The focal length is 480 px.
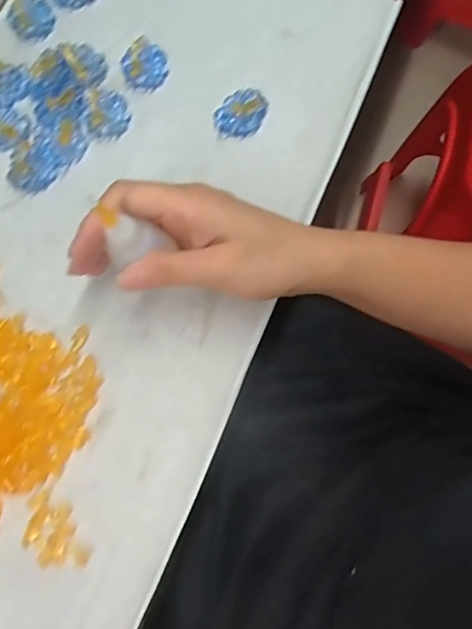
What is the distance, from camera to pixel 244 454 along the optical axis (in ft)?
1.19

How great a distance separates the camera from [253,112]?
0.31m

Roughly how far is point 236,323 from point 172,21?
0.23 metres

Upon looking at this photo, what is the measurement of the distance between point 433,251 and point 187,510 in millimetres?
198

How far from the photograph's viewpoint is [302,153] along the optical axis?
313 mm

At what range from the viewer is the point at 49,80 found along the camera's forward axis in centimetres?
31.5

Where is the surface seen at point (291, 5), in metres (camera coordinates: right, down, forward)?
(0.040, -0.219, 0.339)

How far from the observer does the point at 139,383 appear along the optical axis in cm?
27.9

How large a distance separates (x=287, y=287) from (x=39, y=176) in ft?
0.59

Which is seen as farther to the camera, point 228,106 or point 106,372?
point 228,106

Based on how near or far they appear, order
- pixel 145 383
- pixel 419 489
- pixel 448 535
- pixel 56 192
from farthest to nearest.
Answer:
pixel 56 192 > pixel 145 383 > pixel 419 489 > pixel 448 535

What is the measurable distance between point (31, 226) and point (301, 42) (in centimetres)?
22.3

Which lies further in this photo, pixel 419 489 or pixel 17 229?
pixel 17 229

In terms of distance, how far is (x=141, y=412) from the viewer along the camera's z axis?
27.5 centimetres

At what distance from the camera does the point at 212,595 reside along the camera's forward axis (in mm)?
324

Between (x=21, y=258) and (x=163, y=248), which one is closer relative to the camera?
(x=163, y=248)

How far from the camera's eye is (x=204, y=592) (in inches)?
12.91

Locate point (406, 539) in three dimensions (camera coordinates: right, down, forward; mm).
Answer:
(78, 103, 220)

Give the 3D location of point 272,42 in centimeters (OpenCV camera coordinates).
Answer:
(2.5, -19.0, 33.4)

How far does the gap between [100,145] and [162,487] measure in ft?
0.73

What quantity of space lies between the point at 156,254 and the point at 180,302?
50 mm

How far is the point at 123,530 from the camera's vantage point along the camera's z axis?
25.7cm

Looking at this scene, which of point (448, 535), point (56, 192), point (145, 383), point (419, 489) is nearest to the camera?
point (448, 535)
